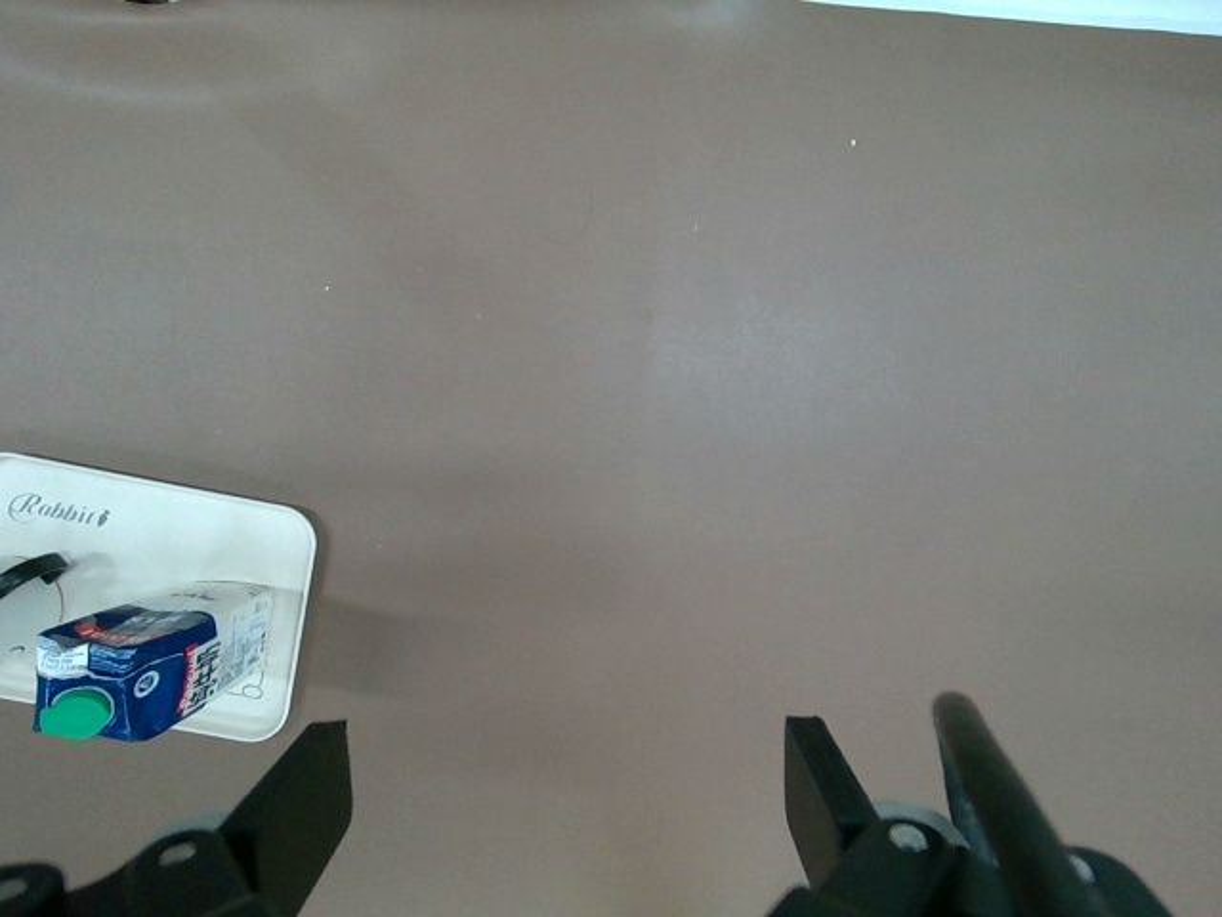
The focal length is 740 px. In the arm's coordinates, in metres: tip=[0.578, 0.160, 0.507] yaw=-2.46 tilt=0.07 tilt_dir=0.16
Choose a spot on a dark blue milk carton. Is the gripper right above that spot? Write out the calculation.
Dark blue milk carton: at (128, 669)
Spot straight below the gripper: (632, 490)
Gap right in the picture: about -0.275 m
Gap up in the picture: about -0.072 m
Picture right, in the arm's axes = (cos(yaw), sin(yaw)) = (cos(-2.46), sin(-2.46)) = (-0.777, -0.630)
Picture up, in the arm's axes = (-sin(yaw), cos(yaw)) = (0.630, -0.777)
Move = gap right * picture right + gap up * picture up = -0.275 * (-0.777, -0.630) + (-0.072) * (0.630, -0.777) = (0.168, 0.229) m
Goal = tip + move = (0.578, 0.160) + (0.168, 0.229) = (0.746, 0.389) m
Distance to move = sqrt(0.168^2 + 0.229^2) = 0.284 m
Lined up (within 0.02 m)? 0.284 >= 0.02, so no
